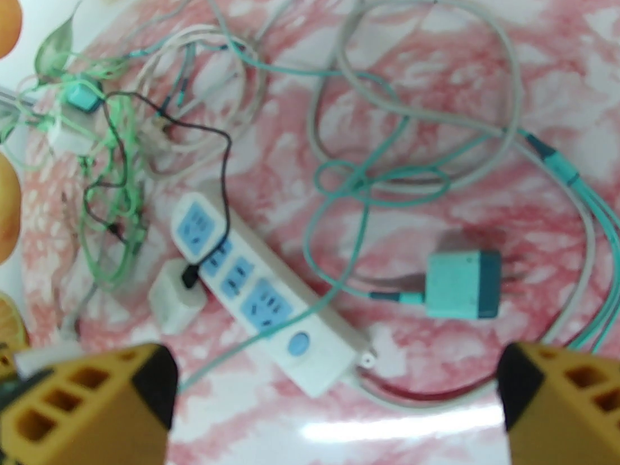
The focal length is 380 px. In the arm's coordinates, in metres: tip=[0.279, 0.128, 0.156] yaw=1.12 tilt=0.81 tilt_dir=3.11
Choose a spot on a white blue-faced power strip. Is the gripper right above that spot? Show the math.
White blue-faced power strip: pixel (265, 301)
Where the gripper would land: (435, 319)
Error right in the picture: about -0.111 m
Error up in the picture: about 0.013 m
Picture right, in the arm's axes = (cos(yaw), sin(yaw)) = (cos(1.12), sin(1.12)) = (0.436, 0.900)
Picture up, in the arm's axes = (-sin(yaw), cos(yaw)) = (-0.900, 0.436)
Move = error right * picture right + error up * picture up = -0.111 * (0.436, 0.900) + 0.013 * (-0.900, 0.436) = (-0.060, -0.094) m
Goal = tip + move = (0.279, 0.128) + (-0.060, -0.094) = (0.219, 0.034) m
Distance to move = sqrt((-0.060)^2 + (-0.094)^2) = 0.112 m
Lined up (within 0.02 m)? 0.112 >= 0.02, so no
